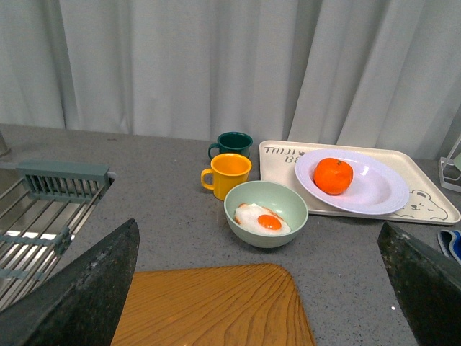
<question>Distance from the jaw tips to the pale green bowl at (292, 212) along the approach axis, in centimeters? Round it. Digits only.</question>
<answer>32</answer>
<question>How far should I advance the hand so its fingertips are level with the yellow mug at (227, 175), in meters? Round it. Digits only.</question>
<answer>0.37</answer>
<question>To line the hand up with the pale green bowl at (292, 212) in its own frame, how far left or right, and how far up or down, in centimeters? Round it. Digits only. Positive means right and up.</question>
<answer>[+10, -23]</answer>
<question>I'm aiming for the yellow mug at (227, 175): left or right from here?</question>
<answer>left</answer>
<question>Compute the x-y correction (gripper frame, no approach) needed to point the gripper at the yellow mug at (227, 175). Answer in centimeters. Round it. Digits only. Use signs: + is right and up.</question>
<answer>[-1, -19]</answer>
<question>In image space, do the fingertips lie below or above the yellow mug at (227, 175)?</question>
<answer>below</answer>
